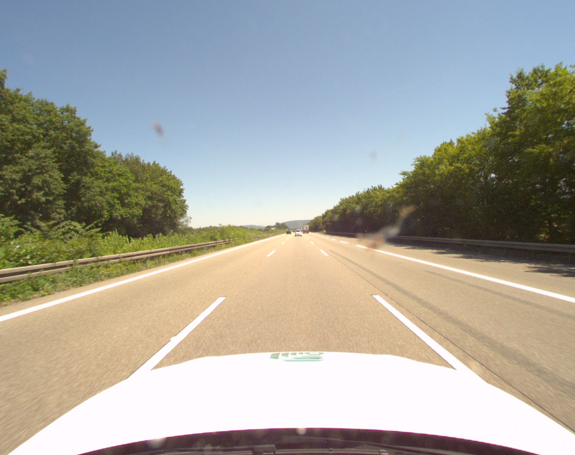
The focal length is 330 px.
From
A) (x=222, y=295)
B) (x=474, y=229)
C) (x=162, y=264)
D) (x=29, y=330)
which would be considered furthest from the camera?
(x=474, y=229)

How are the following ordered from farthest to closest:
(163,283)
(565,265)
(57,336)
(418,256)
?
(418,256) → (565,265) → (163,283) → (57,336)

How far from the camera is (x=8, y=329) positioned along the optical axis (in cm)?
541

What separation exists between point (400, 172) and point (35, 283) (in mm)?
31462

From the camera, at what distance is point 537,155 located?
15.4m

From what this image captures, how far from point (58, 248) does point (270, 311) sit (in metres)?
7.53

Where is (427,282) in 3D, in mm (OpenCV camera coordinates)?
(3828, 1483, 9020)

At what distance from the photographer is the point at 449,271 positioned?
36.9ft

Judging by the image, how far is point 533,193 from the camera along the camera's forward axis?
17.8 meters

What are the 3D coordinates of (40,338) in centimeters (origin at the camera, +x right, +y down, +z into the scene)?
(-358, 158, 488)

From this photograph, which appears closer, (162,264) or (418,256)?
(162,264)

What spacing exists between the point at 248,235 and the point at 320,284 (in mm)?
38048

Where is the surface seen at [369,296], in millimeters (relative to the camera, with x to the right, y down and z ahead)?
(1790, 1495, 7232)

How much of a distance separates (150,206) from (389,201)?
46047mm

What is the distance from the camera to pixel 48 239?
10484 mm

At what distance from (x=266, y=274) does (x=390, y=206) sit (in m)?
36.3

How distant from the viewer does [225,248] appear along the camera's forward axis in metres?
29.6

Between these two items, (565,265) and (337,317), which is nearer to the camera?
(337,317)

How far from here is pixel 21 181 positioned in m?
36.3

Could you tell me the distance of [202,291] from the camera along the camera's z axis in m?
8.37

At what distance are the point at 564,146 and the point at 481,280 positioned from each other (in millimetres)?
9507

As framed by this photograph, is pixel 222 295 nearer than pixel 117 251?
Yes

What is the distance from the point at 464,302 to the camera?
6.56 m
